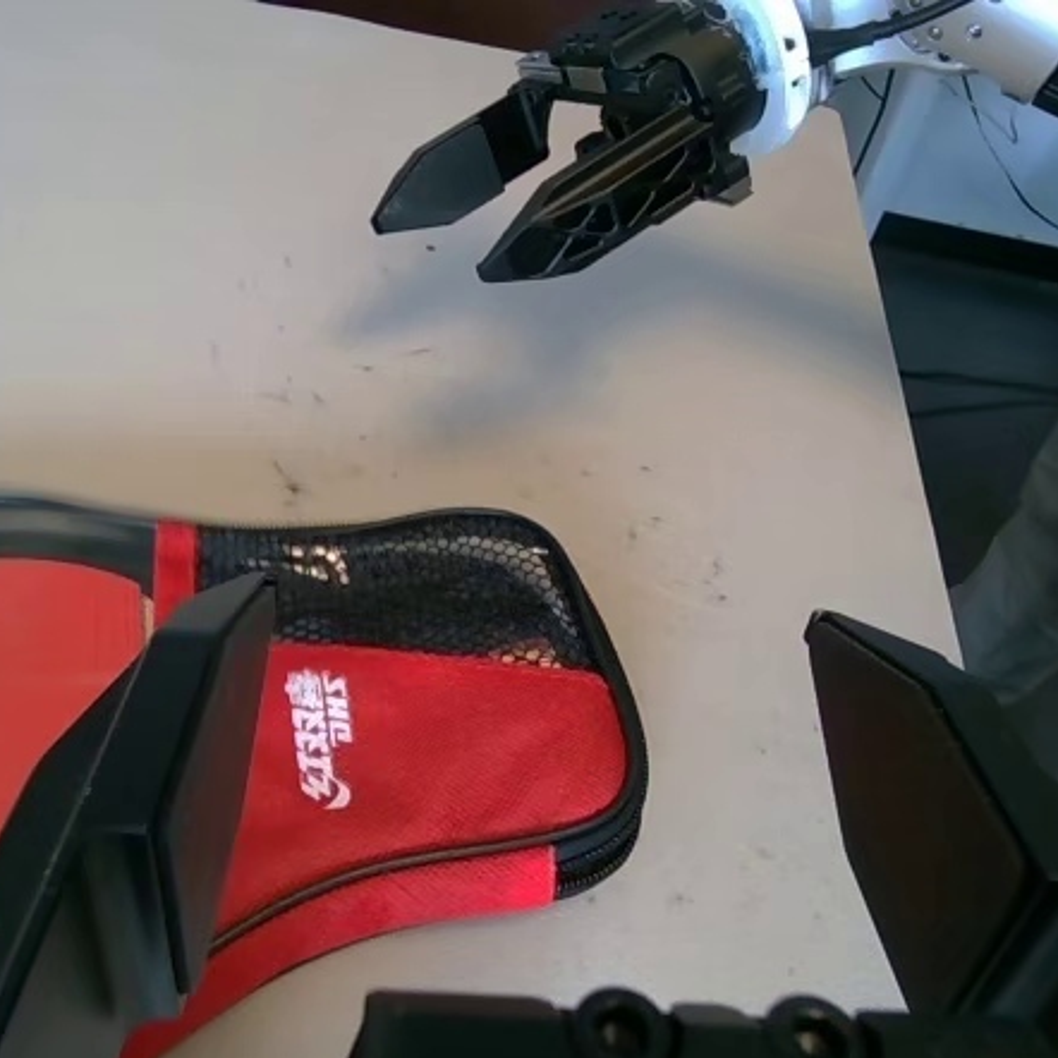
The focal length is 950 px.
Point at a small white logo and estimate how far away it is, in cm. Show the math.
Location: (317, 695)
Endpoints: (294, 742), (354, 735)
Size in pixels = sqrt((354 - 294)^2 + (742 - 735)^2) = 60 px
Actual size: about 1.5 cm
Distance = focal length * actual size / size in pixels = 950 * 1.5 / 60 = 23.8 cm
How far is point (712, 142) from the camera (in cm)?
29.6
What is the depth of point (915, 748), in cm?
9.9
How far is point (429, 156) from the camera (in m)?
0.327
